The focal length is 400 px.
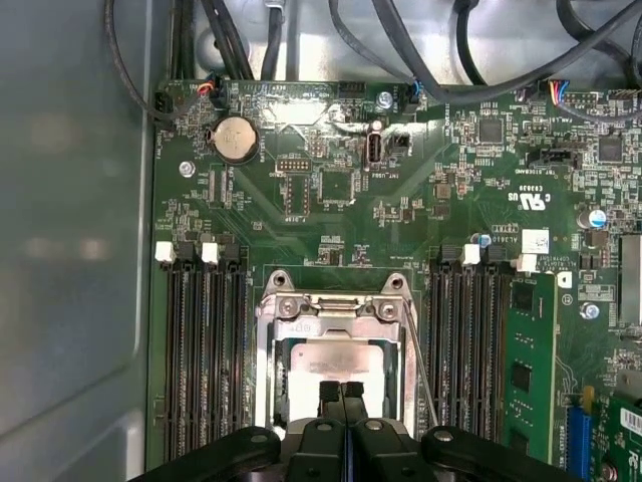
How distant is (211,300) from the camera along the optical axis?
0.616 ft

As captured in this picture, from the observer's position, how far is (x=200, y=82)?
0.192 m

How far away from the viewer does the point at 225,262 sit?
0.181m

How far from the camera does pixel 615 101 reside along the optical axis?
0.190 metres

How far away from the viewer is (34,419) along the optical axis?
0.119 meters

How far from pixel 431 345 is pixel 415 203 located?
0.068 metres

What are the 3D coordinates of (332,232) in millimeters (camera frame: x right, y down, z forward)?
(7, -6, 190)

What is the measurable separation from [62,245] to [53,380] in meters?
0.043

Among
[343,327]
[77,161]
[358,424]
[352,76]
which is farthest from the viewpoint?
[352,76]

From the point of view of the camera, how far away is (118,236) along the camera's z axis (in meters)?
0.165

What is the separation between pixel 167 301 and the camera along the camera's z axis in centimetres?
18.9

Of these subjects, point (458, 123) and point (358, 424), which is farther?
point (458, 123)

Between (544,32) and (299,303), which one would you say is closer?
(299,303)

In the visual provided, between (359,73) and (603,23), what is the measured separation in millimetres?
130

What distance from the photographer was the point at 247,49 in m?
0.210

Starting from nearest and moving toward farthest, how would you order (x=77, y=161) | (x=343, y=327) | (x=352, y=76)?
(x=77, y=161), (x=343, y=327), (x=352, y=76)

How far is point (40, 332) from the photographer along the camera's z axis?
0.120 meters

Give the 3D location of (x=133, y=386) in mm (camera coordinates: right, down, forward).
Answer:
(-85, 64, 181)

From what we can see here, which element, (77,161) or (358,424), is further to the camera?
(77,161)

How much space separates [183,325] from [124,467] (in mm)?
69

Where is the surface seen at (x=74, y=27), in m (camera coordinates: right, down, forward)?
(-0.081, -0.073, 0.131)

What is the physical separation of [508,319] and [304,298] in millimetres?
93

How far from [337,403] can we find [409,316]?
59 millimetres
